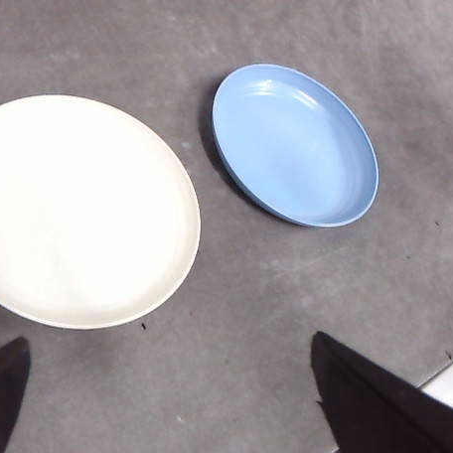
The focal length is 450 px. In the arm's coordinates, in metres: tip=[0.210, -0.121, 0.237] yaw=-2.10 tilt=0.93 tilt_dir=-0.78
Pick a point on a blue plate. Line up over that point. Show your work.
Blue plate: pixel (295, 144)
Where the gripper would land: (71, 443)
Offset right in the picture ≈ 0.212 m
Offset up in the picture ≈ 0.311 m
Picture right, in the arm's axes = (cos(yaw), sin(yaw)) = (cos(-2.10), sin(-2.10)) = (-0.505, -0.863)
Picture up, in the arm's axes = (-sin(yaw), cos(yaw)) = (0.863, -0.505)
Move = offset right × picture right + offset up × picture up = 0.212 × (-0.505, -0.863) + 0.311 × (0.863, -0.505) = (0.161, -0.340) m
Goal = tip + move = (0.210, -0.121) + (0.161, -0.340) = (0.371, -0.461) m
Length of the move = √(0.161² + (-0.340)²) = 0.376 m
Lined up before the move (within 0.02 m)? 0.376 ≥ 0.02, so no
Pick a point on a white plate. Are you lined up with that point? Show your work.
White plate: pixel (67, 209)
Where the gripper would land: (71, 443)
Offset right in the picture ≈ -0.024 m
Offset up in the picture ≈ 0.175 m
Picture right, in the arm's axes = (cos(yaw), sin(yaw)) = (cos(-2.10), sin(-2.10)) = (-0.505, -0.863)
Picture up, in the arm's axes = (-sin(yaw), cos(yaw)) = (0.863, -0.505)
Move = offset right × picture right + offset up × picture up = -0.024 × (-0.505, -0.863) + 0.175 × (0.863, -0.505) = (0.163, -0.068) m
Goal = tip + move = (0.210, -0.121) + (0.163, -0.068) = (0.373, -0.189) m
Length of the move = √(0.163² + (-0.068)²) = 0.177 m
Lined up (within 0.02 m)? 0.177 ≥ 0.02, so no
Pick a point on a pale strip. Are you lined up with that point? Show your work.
Pale strip: pixel (443, 382)
Where the gripper would land: (71, 443)
Offset right in the picture ≈ 0.352 m
Offset up in the picture ≈ 0.065 m
Picture right, in the arm's axes = (cos(yaw), sin(yaw)) = (cos(-2.10), sin(-2.10)) = (-0.505, -0.863)
Picture up, in the arm's axes = (-sin(yaw), cos(yaw)) = (0.863, -0.505)
Move = offset right × picture right + offset up × picture up = 0.352 × (-0.505, -0.863) + 0.065 × (0.863, -0.505) = (-0.122, -0.337) m
Goal = tip + move = (0.210, -0.121) + (-0.122, -0.337) = (0.088, -0.458) m
Length of the move = √((-0.122)² + (-0.337)²) = 0.358 m
Lined up (within 0.02 m)? 0.358 ≥ 0.02, so no
